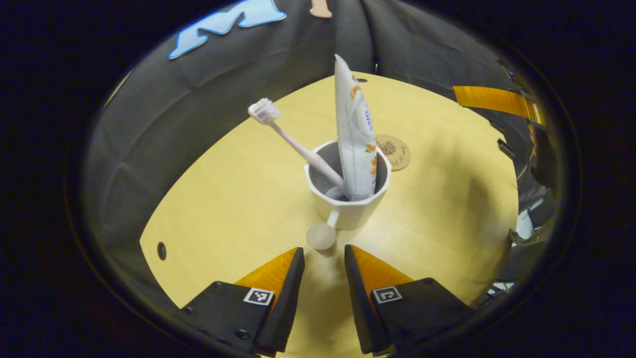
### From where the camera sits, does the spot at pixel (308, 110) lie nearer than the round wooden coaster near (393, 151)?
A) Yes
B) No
B) No

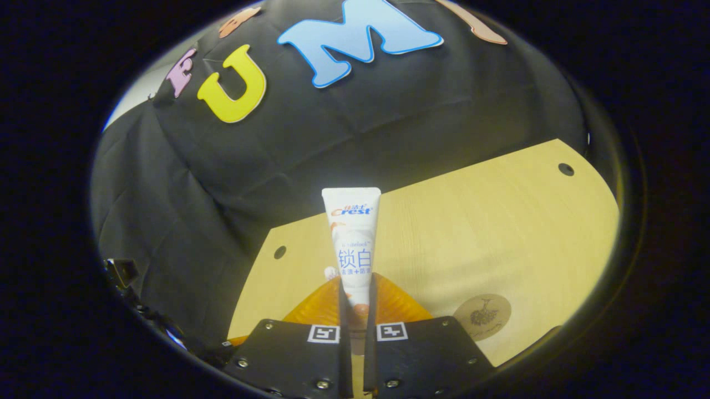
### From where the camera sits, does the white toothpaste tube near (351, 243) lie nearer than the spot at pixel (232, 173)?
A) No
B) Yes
B) Yes

